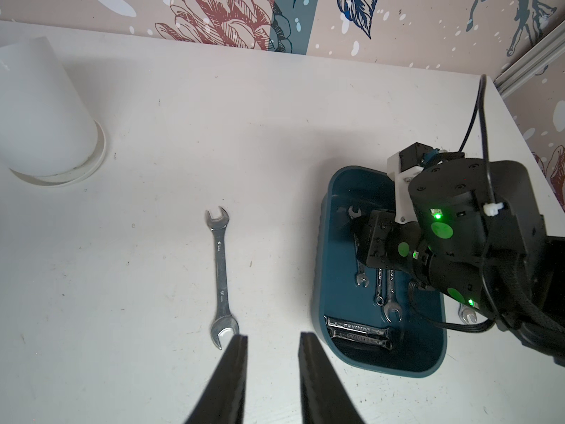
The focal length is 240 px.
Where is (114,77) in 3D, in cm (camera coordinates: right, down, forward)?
(-29.4, -22.0, 40.1)

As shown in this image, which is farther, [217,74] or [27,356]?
[217,74]

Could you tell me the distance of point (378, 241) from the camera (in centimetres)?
28.0

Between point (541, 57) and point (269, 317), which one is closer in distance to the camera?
point (269, 317)

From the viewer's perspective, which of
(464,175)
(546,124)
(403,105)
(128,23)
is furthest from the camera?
(546,124)

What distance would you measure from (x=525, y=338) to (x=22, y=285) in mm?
486

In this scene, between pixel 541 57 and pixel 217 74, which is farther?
pixel 541 57

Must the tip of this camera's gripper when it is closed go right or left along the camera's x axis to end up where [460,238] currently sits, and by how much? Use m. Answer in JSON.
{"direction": "right", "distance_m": 0.132}

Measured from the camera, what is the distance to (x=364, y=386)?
12.49 inches

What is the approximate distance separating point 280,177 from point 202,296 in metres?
0.208

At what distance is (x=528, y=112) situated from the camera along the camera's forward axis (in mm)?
616

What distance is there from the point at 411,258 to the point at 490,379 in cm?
27.7

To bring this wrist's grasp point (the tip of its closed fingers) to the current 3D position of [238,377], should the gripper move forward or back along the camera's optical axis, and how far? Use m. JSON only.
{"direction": "back", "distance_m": 0.022}

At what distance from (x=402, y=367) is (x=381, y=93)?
1.610ft

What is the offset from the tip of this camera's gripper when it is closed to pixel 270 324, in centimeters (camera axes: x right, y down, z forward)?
(-1.4, 9.1, 22.1)

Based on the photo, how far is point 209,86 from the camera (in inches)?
17.20

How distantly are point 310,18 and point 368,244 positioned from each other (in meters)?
0.449

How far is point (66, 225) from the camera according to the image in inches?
12.00

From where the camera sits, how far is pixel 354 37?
0.520 m

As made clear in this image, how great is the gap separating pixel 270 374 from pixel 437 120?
57.7 cm

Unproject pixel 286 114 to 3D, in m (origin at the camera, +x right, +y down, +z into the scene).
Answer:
(0.008, -0.174, 0.451)

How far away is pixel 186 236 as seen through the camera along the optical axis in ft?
1.095

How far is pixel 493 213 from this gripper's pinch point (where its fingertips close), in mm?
155

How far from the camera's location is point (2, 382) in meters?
0.242

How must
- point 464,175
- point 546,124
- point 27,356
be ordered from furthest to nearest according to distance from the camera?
1. point 546,124
2. point 27,356
3. point 464,175

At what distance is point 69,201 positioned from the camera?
315mm

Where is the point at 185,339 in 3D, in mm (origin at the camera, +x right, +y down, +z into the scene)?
(-120, 147, 291)
